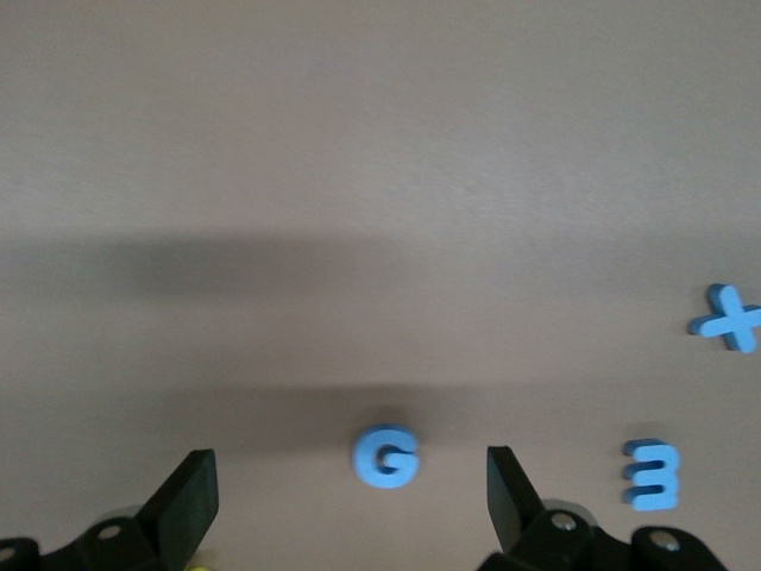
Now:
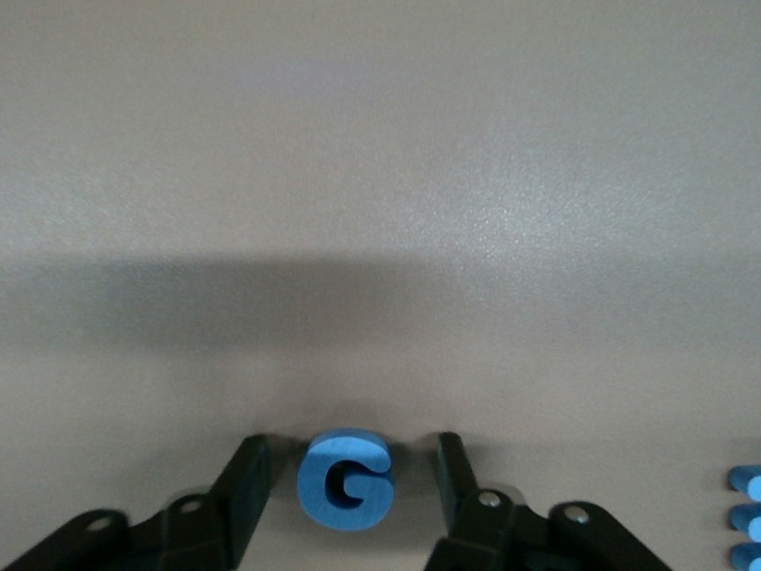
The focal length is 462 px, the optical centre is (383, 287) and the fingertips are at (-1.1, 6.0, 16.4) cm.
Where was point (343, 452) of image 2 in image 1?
[384, 439]
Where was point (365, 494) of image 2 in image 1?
[399, 464]
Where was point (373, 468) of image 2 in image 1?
[404, 448]
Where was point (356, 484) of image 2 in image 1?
[393, 459]
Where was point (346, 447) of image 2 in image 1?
[386, 436]
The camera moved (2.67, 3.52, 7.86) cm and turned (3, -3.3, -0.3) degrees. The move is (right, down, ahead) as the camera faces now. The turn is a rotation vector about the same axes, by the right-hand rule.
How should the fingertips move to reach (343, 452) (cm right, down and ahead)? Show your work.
Match in image 1: (384, 439)
Lens distortion: small
With the camera's turn undone = (384, 439) rotated by (-3, 3.3, 0.3) degrees = (410, 467)
Disparity in x = 410 − 343 = 67 px
Pixels from centre = 410 − 383 = 27 px
Depth = (focal length × move right − pixels from centre × move ahead) ÷ disparity = (462 × 2.67 − 27 × 7.86) ÷ 67 = (1233.54 − 212.22) ÷ 67 = 1021.32 ÷ 67 = 15.2 cm
Right of the camera = (x − centre x) × depth ÷ focal length = (343 − 383) × 15.2 ÷ 462 = -1.3 cm
Down from the camera = (y − centre y) × depth ÷ focal length = (452 − 287) × 15.2 ÷ 462 = 5.4 cm
From the fingertips = (right, down, depth) − fingertips = (-1.3, 5.4, 15.2) − (-1.1, 6.0, 16.4) = (-0.2, -0.6, -1.2) cm
Between the fingers? yes
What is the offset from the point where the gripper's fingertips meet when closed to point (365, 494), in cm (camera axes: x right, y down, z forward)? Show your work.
Match in image 1: (399, 464)
Lens distortion: small
With the camera's turn undone = (399, 464) rotated by (-3, 3.3, 0.3) degrees = (425, 493)
Disparity in x = 425 − 365 = 60 px
Pixels from centre = 425 − 383 = 42 px
Depth = (focal length × move right − pixels from centre × move ahead) ÷ disparity = (462 × 2.67 − 42 × 7.86) ÷ 60 = (1233.54 − 330.12) ÷ 60 = 903.42 ÷ 60 = 15.1 cm
Right of the camera = (x − centre x) × depth ÷ focal length = (365 − 383) × 15.1 ÷ 462 = -0.6 cm
Down from the camera = (y − centre y) × depth ÷ focal length = (494 − 287) × 15.1 ÷ 462 = 6.8 cm
From the fingertips = (right, down, depth) − fingertips = (-0.6, 6.8, 15.1) − (-1.1, 6.0, 16.4) = (0.5, 0.8, -1.3) cm
Between the fingers? yes
